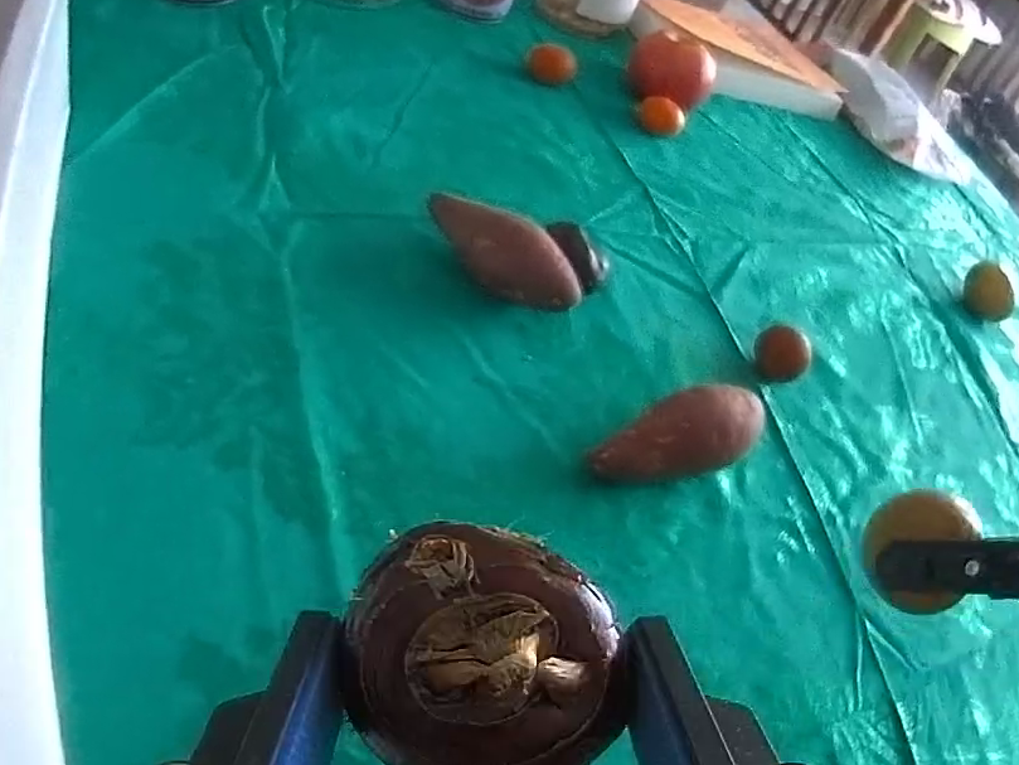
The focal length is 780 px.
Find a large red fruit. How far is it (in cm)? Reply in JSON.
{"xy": [666, 63], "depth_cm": 52.0}
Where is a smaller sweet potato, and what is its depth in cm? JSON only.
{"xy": [702, 427], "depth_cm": 32.5}
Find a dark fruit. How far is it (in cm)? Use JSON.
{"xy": [485, 644], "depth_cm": 10.1}
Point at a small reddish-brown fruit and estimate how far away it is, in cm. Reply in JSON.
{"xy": [779, 348], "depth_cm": 39.3}
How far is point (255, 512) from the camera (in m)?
0.28
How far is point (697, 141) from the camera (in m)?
0.54
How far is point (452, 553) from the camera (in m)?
0.11
